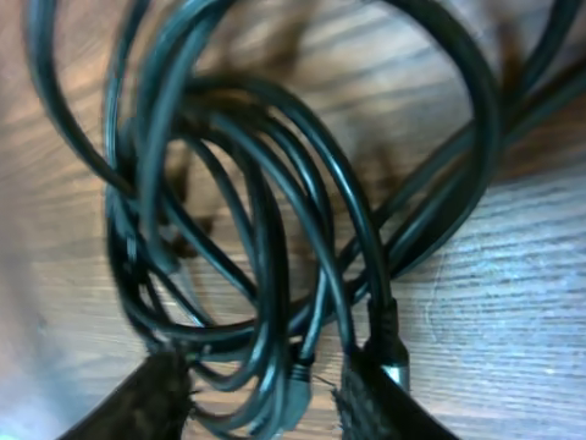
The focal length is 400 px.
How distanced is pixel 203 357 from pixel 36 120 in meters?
0.13

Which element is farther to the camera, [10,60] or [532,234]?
[10,60]

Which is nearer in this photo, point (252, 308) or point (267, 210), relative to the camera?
point (267, 210)

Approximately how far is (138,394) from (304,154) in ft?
0.22

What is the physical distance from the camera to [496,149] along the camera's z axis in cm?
8.7

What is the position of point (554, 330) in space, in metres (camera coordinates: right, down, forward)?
(0.071, 0.030, 0.112)

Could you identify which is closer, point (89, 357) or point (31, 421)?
point (89, 357)

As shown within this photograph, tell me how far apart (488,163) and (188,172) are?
0.10 meters

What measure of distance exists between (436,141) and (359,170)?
22 millimetres

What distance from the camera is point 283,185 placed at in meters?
0.10

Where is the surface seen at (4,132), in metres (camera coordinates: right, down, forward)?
(-0.150, -0.045, 0.196)

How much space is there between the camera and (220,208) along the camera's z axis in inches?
5.88

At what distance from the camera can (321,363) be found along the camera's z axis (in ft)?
0.55

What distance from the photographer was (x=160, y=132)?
0.343 feet

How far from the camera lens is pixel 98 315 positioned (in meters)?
0.25

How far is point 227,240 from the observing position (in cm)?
15.6

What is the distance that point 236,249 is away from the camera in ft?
0.51

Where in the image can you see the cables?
(276, 264)
